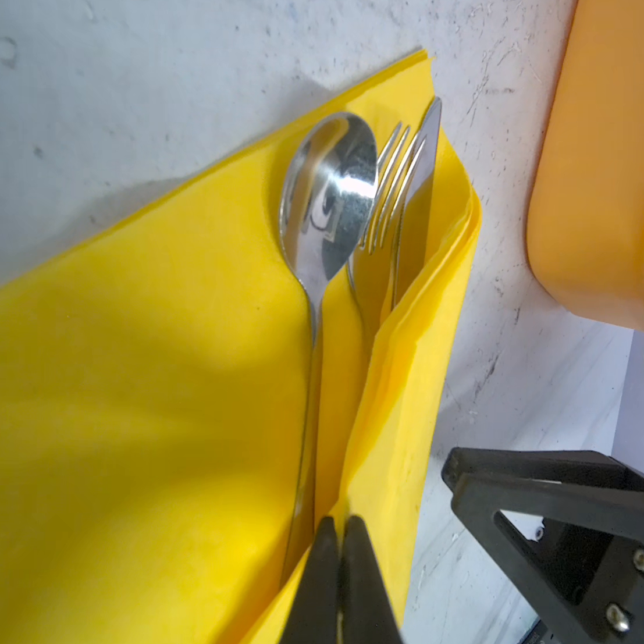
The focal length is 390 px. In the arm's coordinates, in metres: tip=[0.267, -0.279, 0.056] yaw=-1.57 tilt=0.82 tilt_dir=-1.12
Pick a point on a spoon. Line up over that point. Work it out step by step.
Spoon: pixel (326, 196)
Spot straight below the gripper: (255, 482)
Error right in the image ≈ 0.014 m
Error up in the image ≈ 0.079 m
Image right, in the arm's axes = (cos(yaw), sin(yaw)) = (cos(-1.57), sin(-1.57)) = (0.001, -1.000)
Image up, in the arm's axes = (-sin(yaw), cos(yaw)) = (1.000, 0.001)
Move = error right · image right + error up · image up = 0.014 · (0.001, -1.000) + 0.079 · (1.000, 0.001) = (0.079, -0.014) m
New position = tip + move = (0.267, -0.279) + (0.079, -0.014) = (0.346, -0.293) m
Length of the move = √(0.079² + (-0.014)²) = 0.080 m
Lined up to begin with (within 0.02 m)? 0.080 ≥ 0.02, so no
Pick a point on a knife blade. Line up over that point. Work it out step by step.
Knife blade: pixel (421, 203)
Spot straight below the gripper: (255, 482)
Error right in the image ≈ 0.074 m
Error up in the image ≈ 0.082 m
Image right, in the arm's axes = (cos(yaw), sin(yaw)) = (cos(-1.57), sin(-1.57)) = (0.001, -1.000)
Image up, in the arm's axes = (-sin(yaw), cos(yaw)) = (1.000, 0.001)
Move = error right · image right + error up · image up = 0.074 · (0.001, -1.000) + 0.082 · (1.000, 0.001) = (0.082, -0.074) m
New position = tip + move = (0.267, -0.279) + (0.082, -0.074) = (0.349, -0.353) m
Length of the move = √(0.082² + (-0.074)²) = 0.110 m
Lined up to begin with (within 0.02 m)? 0.110 ≥ 0.02, so no
